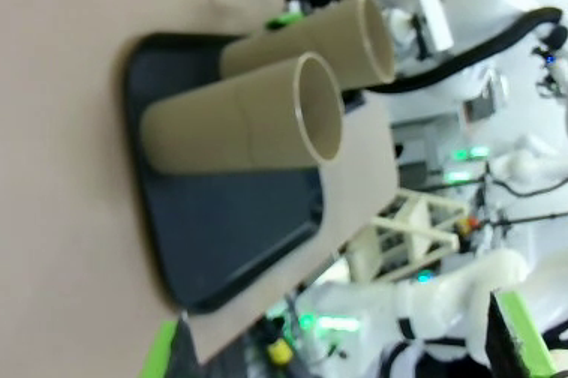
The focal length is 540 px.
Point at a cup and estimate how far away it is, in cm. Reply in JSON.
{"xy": [270, 119], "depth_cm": 38.9}
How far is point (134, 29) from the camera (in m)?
0.471
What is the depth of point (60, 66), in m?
0.389
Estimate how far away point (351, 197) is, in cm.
87.9
